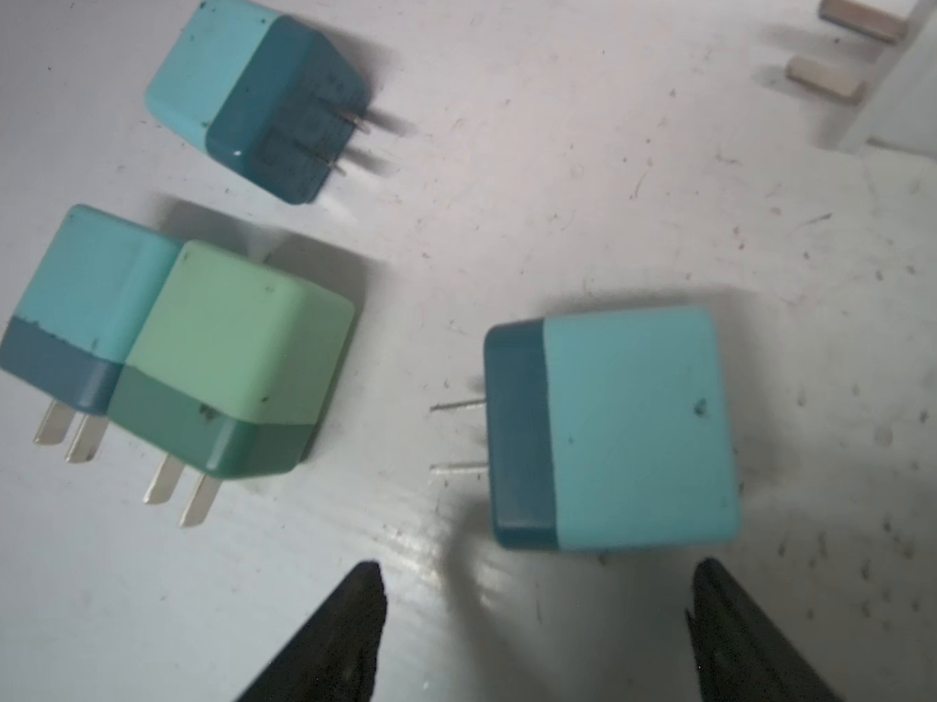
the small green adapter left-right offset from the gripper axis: Left 69 millimeters.
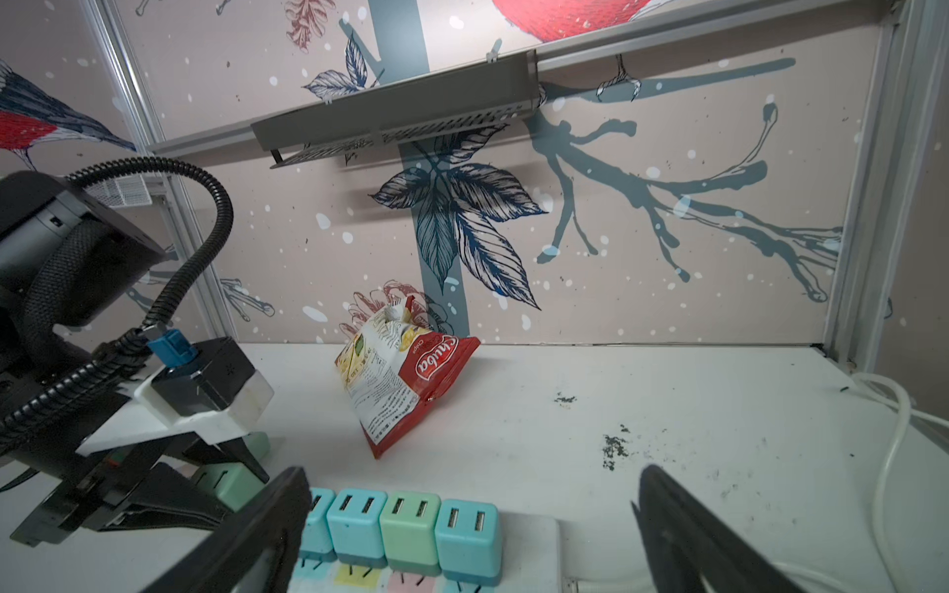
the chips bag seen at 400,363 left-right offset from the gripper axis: Left 96 millimeters.
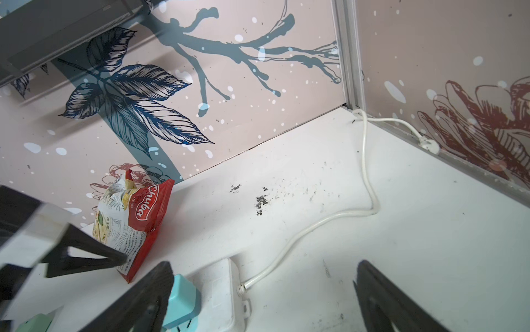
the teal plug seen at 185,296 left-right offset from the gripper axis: Left 82 millimeters.
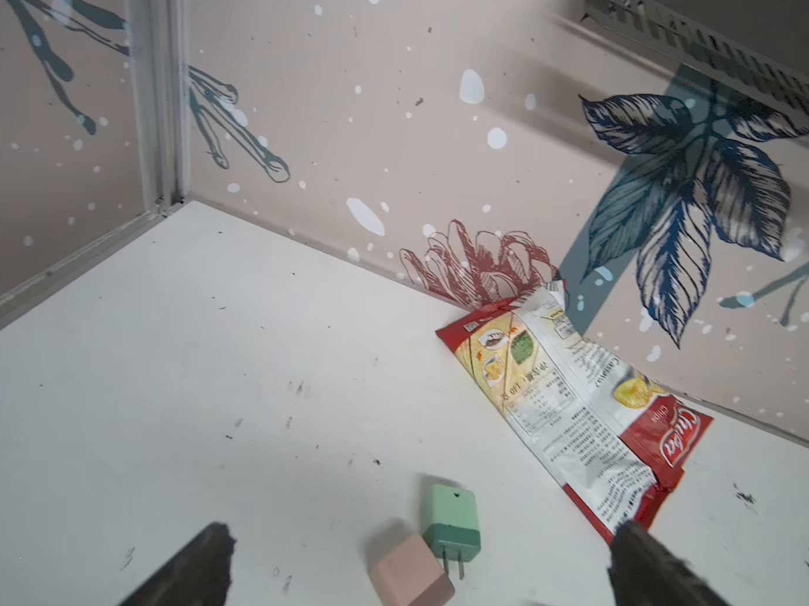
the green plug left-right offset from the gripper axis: Right 27 millimeters.
